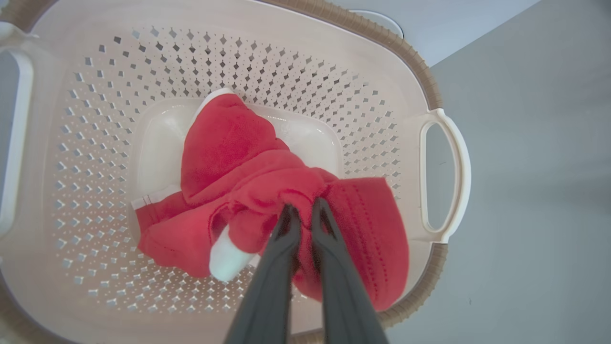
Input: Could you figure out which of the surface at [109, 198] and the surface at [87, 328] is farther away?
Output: surface at [109, 198]
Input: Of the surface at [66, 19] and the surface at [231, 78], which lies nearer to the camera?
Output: surface at [66, 19]
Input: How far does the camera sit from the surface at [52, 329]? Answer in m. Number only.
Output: 0.125
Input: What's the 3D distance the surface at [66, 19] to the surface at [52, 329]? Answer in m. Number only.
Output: 0.191
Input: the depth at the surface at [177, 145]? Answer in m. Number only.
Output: 0.271
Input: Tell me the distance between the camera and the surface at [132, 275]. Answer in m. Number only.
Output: 0.204
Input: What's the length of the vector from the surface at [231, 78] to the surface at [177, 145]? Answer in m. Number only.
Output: 0.104
